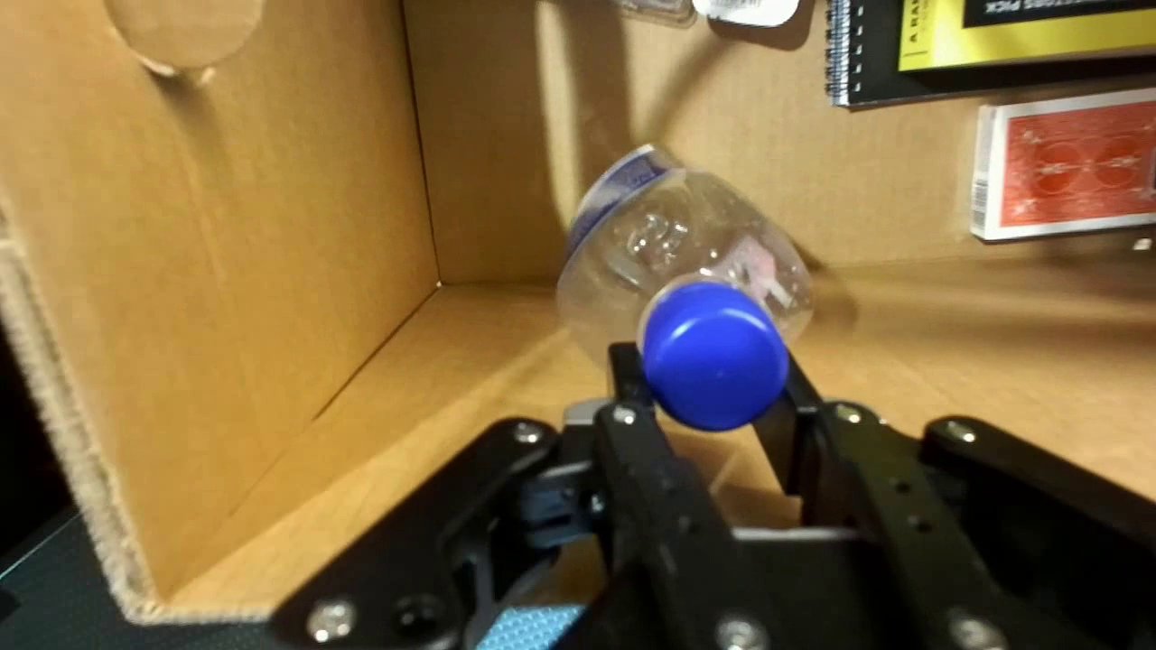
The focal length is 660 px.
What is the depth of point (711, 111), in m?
0.339
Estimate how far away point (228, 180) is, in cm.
17.1
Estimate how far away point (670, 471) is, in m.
0.102
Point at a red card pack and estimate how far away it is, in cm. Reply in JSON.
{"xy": [1075, 167], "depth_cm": 32.5}
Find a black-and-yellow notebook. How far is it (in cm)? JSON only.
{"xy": [1011, 46], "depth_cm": 28.6}
